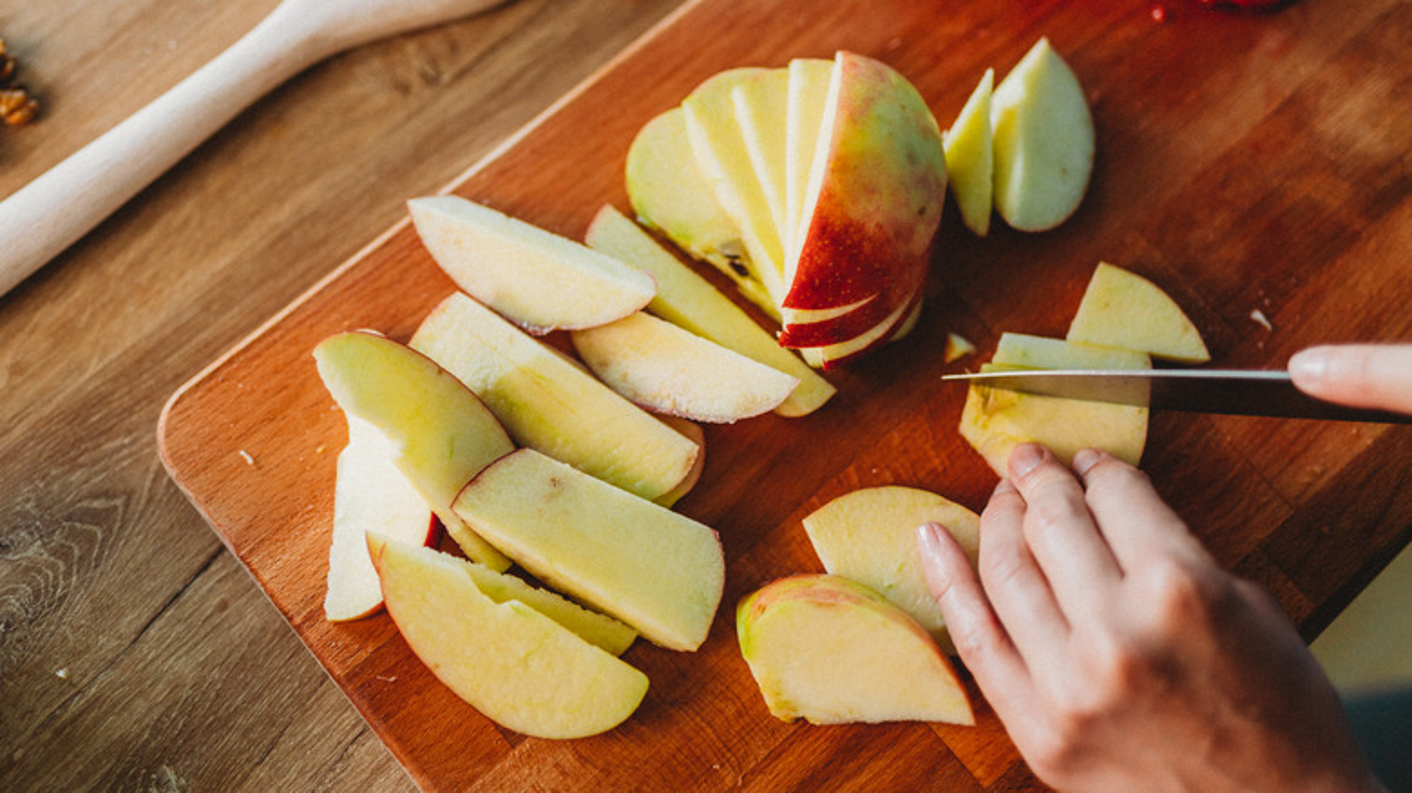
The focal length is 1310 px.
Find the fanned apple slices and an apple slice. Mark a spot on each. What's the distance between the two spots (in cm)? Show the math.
Fanned apple slices: at (804, 194), depth: about 31.5 cm
Apple slice: at (553, 399), depth: about 32.0 cm
Difference in the image plane: about 7.9 cm
Depth difference = 32.0 - 31.5 = 0.5 cm
Straight-line distance = sqrt(difference in the image plane^2 + depth difference^2) = sqrt(7.9^2 + 0.5^2) = 7.9 cm
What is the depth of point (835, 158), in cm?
29.2
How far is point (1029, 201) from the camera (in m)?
0.330
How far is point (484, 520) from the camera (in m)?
0.301
